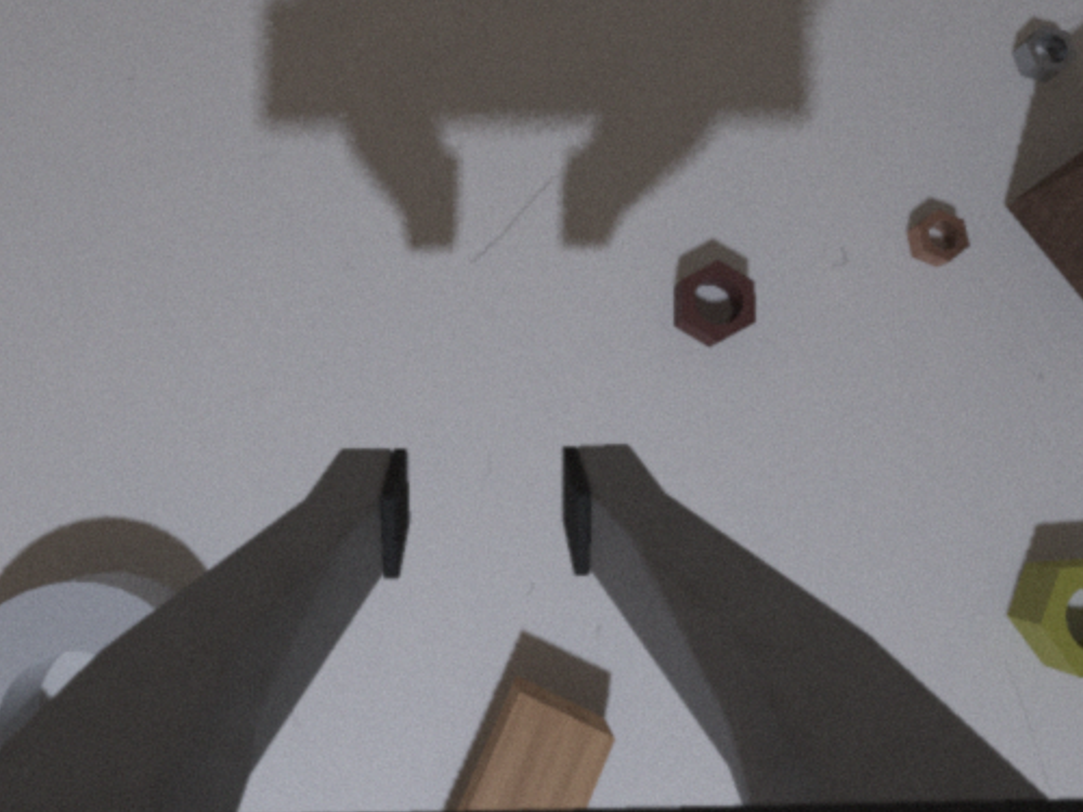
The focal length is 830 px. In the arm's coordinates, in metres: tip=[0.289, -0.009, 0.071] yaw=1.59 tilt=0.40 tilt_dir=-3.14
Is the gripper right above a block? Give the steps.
Block: at (540, 754)
Going straight down, the gripper lands at: (483, 479)
Gap right in the image ≈ 0.013 m
Gap up in the image ≈ -0.063 m
Image right, in the arm's axes = (cos(yaw), sin(yaw)) = (cos(1.59), sin(1.59)) = (-0.019, 1.000)
Image up, in the arm's axes = (-sin(yaw), cos(yaw)) = (-1.000, -0.019)
Move = gap right × image right + gap up × image up = 0.013 × (-0.019, 1.000) + (-0.063) × (-1.000, -0.019) = (0.063, 0.014) m
New position = tip + move = (0.289, -0.009) + (0.063, 0.014) = (0.352, 0.005) m
Length of the move = √(0.063² + 0.014²) = 0.065 m
Lined up (within 0.02 m)? 0.065 ≥ 0.02, so no
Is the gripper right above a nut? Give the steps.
Nut: at (735, 293)
Going straight down, the gripper lands at: (483, 479)
Gap right in the image ≈ 0.069 m
Gap up in the image ≈ 0.048 m
Image right, in the arm's axes = (cos(yaw), sin(yaw)) = (cos(1.59), sin(1.59)) = (-0.019, 1.000)
Image up, in the arm's axes = (-sin(yaw), cos(yaw)) = (-1.000, -0.019)
Move = gap right × image right + gap up × image up = 0.069 × (-0.019, 1.000) + 0.048 × (-1.000, -0.019) = (-0.049, 0.068) m
New position = tip + move = (0.289, -0.009) + (-0.049, 0.068) = (0.240, 0.059) m
Length of the move = √((-0.049)² + 0.068²) = 0.084 m
Lined up (within 0.02 m)? 0.084 ≥ 0.02, so no
